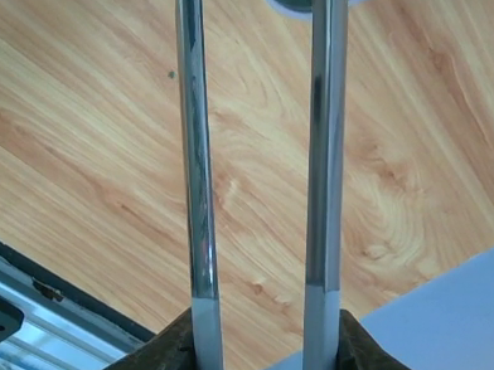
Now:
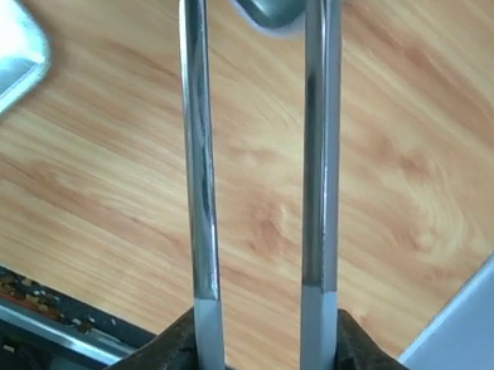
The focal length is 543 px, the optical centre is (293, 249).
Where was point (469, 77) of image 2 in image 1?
[489, 103]
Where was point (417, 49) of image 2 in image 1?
[446, 56]
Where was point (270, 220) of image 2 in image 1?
[215, 191]
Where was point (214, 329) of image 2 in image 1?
on the gripper
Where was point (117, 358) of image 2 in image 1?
[1, 283]
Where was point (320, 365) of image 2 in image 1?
on the gripper
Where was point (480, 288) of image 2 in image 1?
[412, 298]
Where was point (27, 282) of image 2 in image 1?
out of view
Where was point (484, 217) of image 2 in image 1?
[444, 243]
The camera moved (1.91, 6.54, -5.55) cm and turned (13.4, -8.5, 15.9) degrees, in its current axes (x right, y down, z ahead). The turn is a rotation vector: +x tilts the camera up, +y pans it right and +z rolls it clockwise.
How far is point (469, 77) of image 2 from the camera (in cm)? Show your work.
In image 1: (489, 103)
Lens distortion: small
Without the rotation = (489, 103) rotated by (-13.4, 8.5, -15.9) degrees = (541, 168)
Disparity in y = 168 − 77 = 91 px
Pixels from centre = 168 − 249 = -81 px
Depth = (focal length × move down − pixels from centre × move ahead) ÷ disparity = (543 × 6.54 − (-81) × (-5.55)) ÷ 91 = (3551.22 − 449.55) ÷ 91 = 3101.67 ÷ 91 = 34.1 cm
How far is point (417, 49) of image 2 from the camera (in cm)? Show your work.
In image 1: (446, 56)
Lens distortion: small
Without the rotation = (446, 56) rotated by (-13.4, 8.5, -15.9) degrees = (482, 139)
Disparity in y = 139 − 49 = 90 px
Pixels from centre = 139 − 249 = -110 px
Depth = (focal length × move down − pixels from centre × move ahead) ÷ disparity = (543 × 6.54 − (-110) × (-5.55)) ÷ 90 = (3551.22 − 610.5) ÷ 90 = 2940.72 ÷ 90 = 32.7 cm
